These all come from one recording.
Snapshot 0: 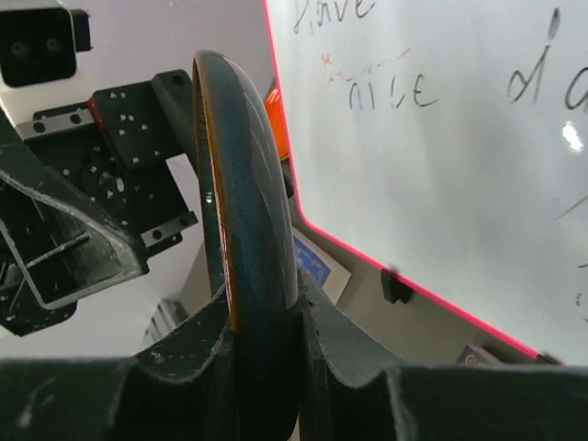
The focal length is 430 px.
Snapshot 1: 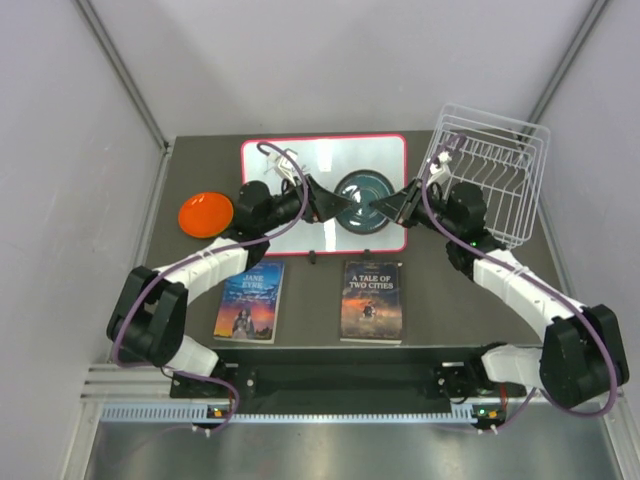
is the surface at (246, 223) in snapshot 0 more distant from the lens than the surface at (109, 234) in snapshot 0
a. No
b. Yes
a. No
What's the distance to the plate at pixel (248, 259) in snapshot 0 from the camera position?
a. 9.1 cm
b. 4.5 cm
a. 9.1 cm
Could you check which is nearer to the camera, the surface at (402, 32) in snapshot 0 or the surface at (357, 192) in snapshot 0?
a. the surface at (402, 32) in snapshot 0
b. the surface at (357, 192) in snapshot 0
a. the surface at (402, 32) in snapshot 0
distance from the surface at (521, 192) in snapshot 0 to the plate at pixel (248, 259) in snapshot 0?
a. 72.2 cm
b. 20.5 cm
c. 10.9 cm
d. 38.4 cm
b. 20.5 cm
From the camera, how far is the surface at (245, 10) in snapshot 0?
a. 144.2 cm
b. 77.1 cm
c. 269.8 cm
b. 77.1 cm
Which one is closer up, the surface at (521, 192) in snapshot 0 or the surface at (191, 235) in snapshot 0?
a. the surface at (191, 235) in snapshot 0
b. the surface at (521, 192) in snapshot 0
b. the surface at (521, 192) in snapshot 0
